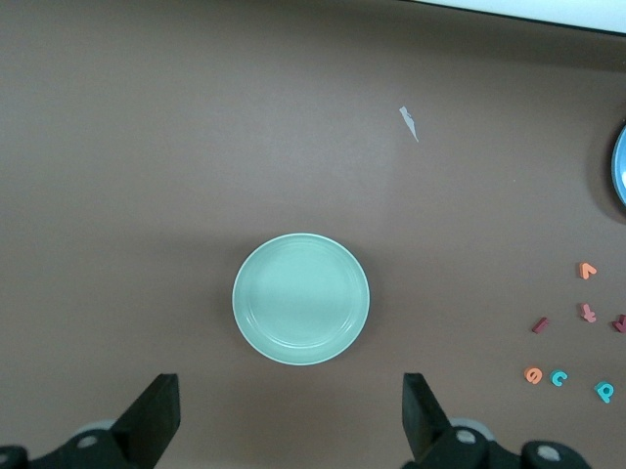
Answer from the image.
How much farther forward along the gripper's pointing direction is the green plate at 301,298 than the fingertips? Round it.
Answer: 40 cm
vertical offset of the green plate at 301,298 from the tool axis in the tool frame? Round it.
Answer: down 6 cm
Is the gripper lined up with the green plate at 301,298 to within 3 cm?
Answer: no
